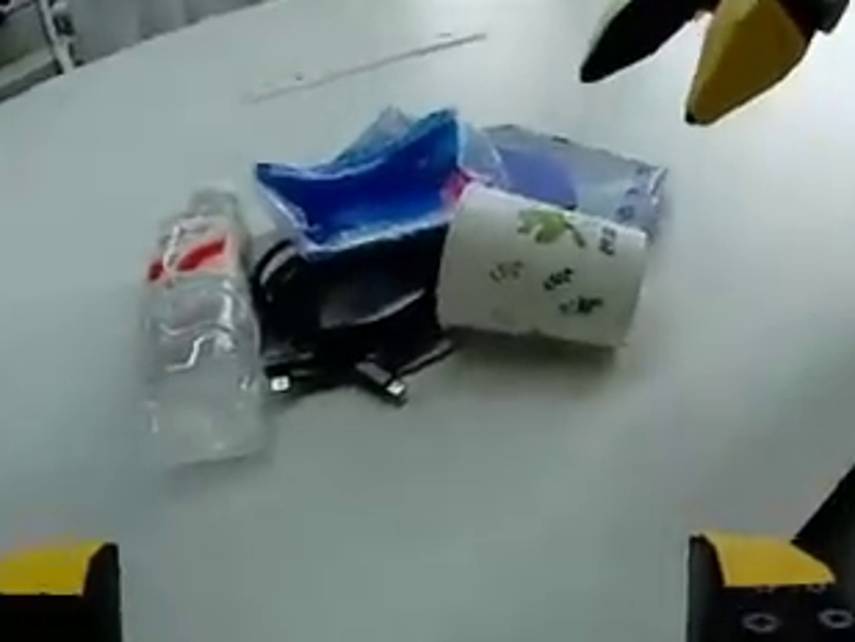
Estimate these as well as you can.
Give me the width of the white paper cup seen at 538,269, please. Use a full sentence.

The width of the white paper cup seen at 538,269 is 5.5 centimeters.

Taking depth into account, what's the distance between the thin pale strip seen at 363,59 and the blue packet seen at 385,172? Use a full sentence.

The estimated distance from the blue packet seen at 385,172 to the thin pale strip seen at 363,59 is 36.2 centimeters.

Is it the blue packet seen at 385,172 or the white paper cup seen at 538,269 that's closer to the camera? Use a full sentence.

Of the blue packet seen at 385,172 and the white paper cup seen at 538,269, the one in front from the camera's view is the white paper cup.

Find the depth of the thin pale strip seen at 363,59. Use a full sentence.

In this image, the depth of the thin pale strip seen at 363,59 is roughly 62.4 centimeters.

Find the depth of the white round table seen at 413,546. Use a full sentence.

Measured from the camera, the white round table seen at 413,546 is 19.8 centimeters away.

